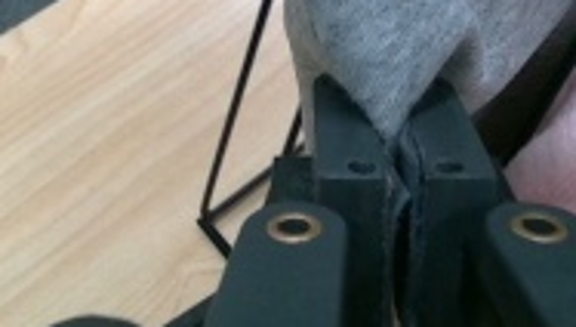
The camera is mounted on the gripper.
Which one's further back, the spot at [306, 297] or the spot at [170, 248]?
The spot at [170, 248]
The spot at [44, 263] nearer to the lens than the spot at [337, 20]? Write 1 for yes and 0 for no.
0
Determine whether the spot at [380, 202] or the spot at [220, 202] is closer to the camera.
The spot at [380, 202]
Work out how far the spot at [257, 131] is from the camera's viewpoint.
~302 millimetres
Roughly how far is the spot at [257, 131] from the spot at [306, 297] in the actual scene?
~241 millimetres
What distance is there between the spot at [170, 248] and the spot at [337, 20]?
~198 millimetres
